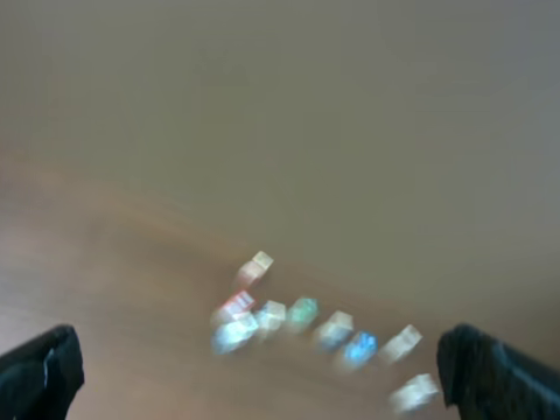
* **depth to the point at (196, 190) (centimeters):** 66
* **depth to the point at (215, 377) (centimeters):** 51
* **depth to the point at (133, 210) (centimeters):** 64
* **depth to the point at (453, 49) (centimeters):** 47
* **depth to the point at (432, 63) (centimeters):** 49
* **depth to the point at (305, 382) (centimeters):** 57
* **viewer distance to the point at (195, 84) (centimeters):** 54
